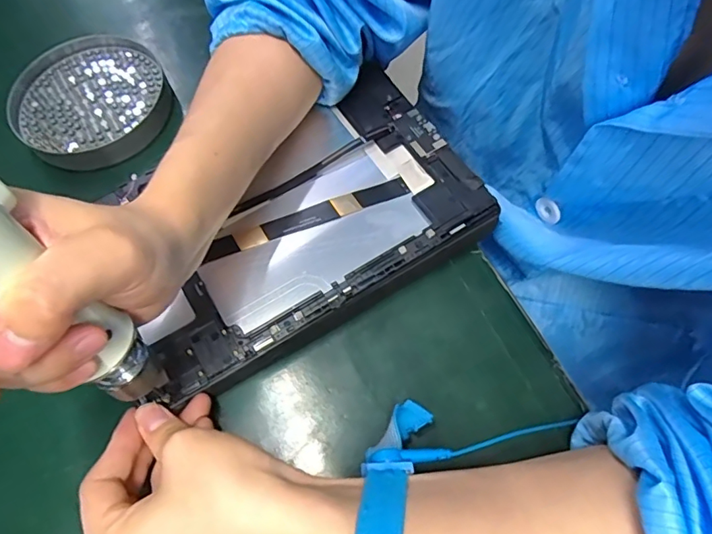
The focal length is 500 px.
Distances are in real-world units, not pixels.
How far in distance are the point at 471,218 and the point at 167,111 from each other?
0.799 ft

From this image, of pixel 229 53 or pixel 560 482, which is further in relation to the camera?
pixel 229 53

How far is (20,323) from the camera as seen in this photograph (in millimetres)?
166

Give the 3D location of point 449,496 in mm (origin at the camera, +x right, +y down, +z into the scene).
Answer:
(41, 101, 223)

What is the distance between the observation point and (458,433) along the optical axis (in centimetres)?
28.8

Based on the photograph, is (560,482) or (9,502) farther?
(9,502)

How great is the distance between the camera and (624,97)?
222 mm

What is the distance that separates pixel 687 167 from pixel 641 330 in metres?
0.228

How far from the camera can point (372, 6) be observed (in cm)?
30.7

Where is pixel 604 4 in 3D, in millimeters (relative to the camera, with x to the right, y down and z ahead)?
(101, -106, 203)

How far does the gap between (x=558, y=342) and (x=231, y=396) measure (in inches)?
10.80

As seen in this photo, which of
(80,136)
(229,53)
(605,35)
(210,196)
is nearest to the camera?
(605,35)

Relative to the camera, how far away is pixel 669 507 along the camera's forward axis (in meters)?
0.195

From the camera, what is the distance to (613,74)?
0.218 m

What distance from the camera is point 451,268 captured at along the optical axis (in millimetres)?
330

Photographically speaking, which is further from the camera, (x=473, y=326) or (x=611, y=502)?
(x=473, y=326)

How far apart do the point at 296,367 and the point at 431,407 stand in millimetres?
83

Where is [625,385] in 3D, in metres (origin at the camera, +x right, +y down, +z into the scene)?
(0.222, 0.098, 0.414)

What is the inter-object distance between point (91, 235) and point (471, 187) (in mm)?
223

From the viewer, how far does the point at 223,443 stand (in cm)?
22.5

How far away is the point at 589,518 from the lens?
209 millimetres

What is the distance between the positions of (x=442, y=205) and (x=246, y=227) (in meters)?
0.125

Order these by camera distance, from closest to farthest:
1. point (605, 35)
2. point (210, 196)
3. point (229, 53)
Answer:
1. point (605, 35)
2. point (210, 196)
3. point (229, 53)
